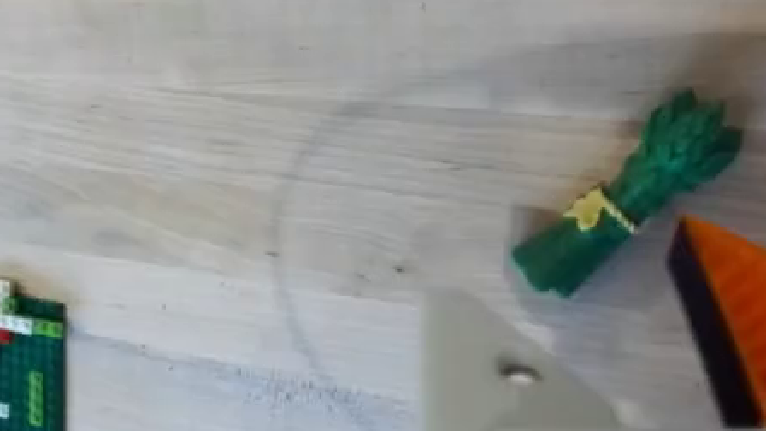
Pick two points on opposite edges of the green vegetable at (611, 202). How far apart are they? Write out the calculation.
Actual span ≈ 9.7 cm
Opposite edges: (523, 275), (726, 109)
Apparent span = sqrt((726 - 523)^2 + (275 - 109)^2) = 262 px
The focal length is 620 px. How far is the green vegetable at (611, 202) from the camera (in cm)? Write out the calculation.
Distance from the camera = focal length * actual span / apparent span = 620 * 9.7 / 262 = 23.0 cm
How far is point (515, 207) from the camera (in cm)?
27.1
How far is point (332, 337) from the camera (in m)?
0.30
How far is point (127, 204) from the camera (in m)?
0.33
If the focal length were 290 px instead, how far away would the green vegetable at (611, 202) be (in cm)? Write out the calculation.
Distance from the camera = focal length * actual span / apparent span = 290 * 9.7 / 262 = 10.7 cm
